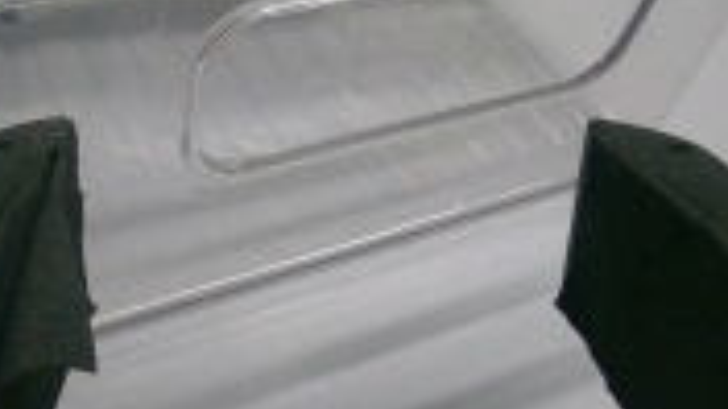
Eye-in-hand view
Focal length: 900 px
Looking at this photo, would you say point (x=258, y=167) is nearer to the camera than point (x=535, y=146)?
yes

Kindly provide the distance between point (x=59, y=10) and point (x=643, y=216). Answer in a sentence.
The estimated distance from point (x=643, y=216) to point (x=59, y=10) is 6.8 cm.

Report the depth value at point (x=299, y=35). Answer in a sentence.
Point (x=299, y=35) has a depth from the camera of 22.2 cm.

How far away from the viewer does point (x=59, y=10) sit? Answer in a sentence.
Point (x=59, y=10) is at a depth of 9.9 cm.

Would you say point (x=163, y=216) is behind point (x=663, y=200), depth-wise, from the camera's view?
yes

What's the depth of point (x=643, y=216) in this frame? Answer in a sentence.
Point (x=643, y=216) sits 9.7 cm from the camera.

